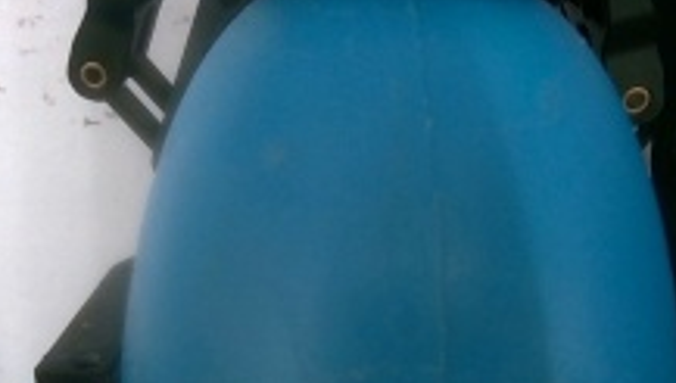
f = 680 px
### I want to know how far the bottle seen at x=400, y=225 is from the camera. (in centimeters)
The bottle seen at x=400, y=225 sits about 7.0 centimetres away.

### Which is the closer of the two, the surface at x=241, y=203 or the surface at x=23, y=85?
The surface at x=241, y=203 sits closer.

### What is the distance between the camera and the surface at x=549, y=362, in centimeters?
That's 6.7 centimetres.

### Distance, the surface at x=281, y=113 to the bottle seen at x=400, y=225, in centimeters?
Close to 1.8 centimetres.

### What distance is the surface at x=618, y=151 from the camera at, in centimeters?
7.9 centimetres.

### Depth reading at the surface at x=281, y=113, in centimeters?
Somewhere near 7.5 centimetres.

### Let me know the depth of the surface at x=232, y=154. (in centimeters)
Maybe 7.5 centimetres.

